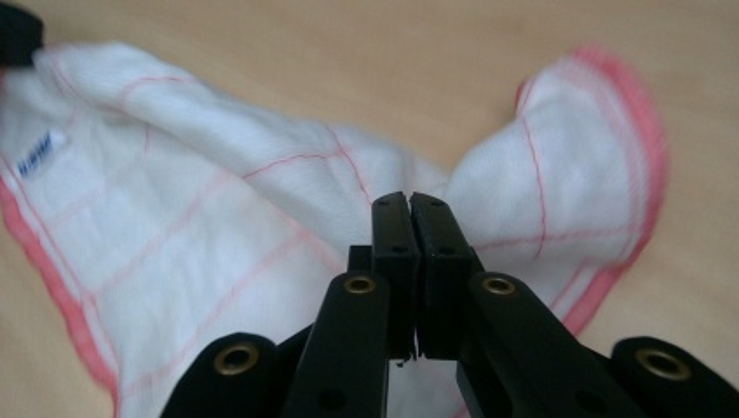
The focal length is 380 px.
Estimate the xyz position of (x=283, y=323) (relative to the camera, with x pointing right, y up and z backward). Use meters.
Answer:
(-0.029, -0.039, -0.130)

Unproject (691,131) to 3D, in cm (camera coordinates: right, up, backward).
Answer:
(14.3, 3.5, -16.6)

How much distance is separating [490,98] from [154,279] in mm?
171

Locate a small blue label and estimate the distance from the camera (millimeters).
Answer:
(33, 155), 188 millimeters

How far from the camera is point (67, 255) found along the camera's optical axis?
0.516 ft

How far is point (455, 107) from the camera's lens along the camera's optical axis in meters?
0.184

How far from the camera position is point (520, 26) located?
21.0cm

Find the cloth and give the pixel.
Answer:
(288, 201)

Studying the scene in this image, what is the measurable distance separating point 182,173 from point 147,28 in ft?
0.420

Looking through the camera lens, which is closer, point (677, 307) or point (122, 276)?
point (677, 307)

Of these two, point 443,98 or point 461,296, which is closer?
point 461,296

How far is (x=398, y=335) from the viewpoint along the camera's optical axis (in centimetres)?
8.0

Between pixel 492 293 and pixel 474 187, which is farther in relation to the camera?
pixel 474 187

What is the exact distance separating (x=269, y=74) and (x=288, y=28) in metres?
0.040

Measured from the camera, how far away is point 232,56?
0.217m

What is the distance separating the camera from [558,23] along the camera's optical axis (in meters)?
0.210

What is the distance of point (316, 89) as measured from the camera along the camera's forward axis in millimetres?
197

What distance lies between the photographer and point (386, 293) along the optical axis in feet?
0.230

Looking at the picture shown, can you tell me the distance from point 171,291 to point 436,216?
112 millimetres
